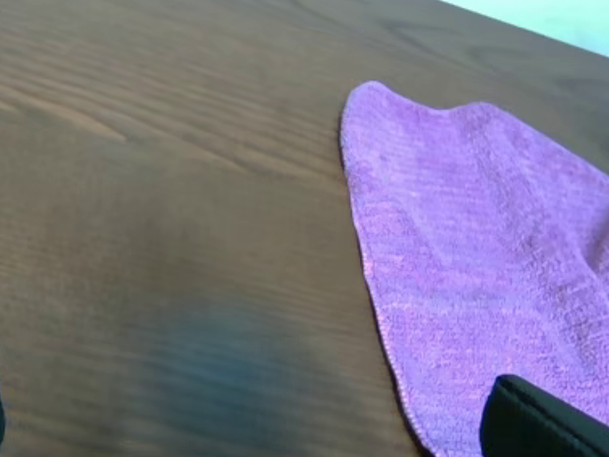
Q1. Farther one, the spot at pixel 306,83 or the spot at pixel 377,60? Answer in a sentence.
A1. Given the spot at pixel 306,83 and the spot at pixel 377,60, the farther one from the lens is the spot at pixel 377,60.

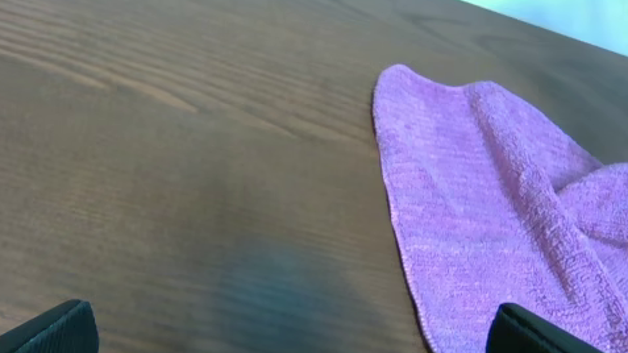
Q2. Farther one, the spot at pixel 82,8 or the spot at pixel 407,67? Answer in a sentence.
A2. Given the spot at pixel 82,8 and the spot at pixel 407,67, the farther one from the lens is the spot at pixel 407,67.

